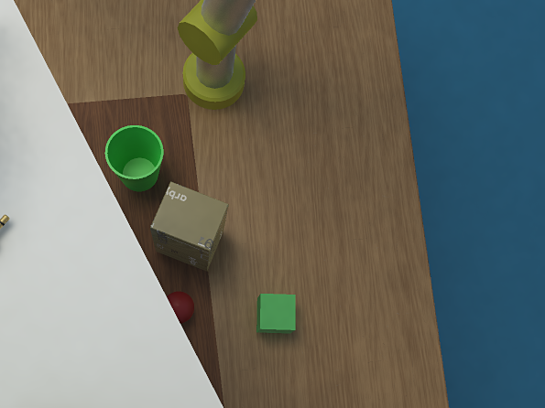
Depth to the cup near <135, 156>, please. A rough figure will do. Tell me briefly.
Estimated at 36 in.
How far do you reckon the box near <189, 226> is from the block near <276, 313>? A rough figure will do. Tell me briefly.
Approximately 7 in.
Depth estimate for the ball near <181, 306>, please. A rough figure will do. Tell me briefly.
Roughly 33 in from the viewpoint.
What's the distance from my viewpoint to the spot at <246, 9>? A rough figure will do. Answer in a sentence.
The spot at <246, 9> sits about 29 in away.
